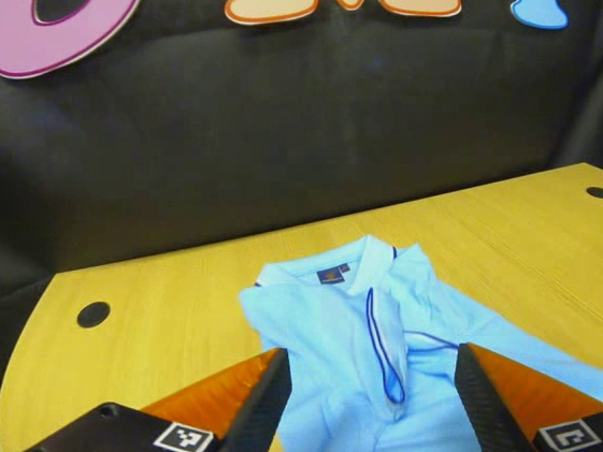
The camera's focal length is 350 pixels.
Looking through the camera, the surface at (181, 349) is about 31.8 centimeters away.
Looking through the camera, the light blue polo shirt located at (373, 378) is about 24.5 centimeters away.
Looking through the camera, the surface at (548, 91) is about 43.9 centimeters away.
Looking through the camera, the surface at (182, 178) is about 43.9 centimeters away.
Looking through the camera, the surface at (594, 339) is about 20.8 centimeters away.
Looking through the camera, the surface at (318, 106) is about 41.8 centimeters away.
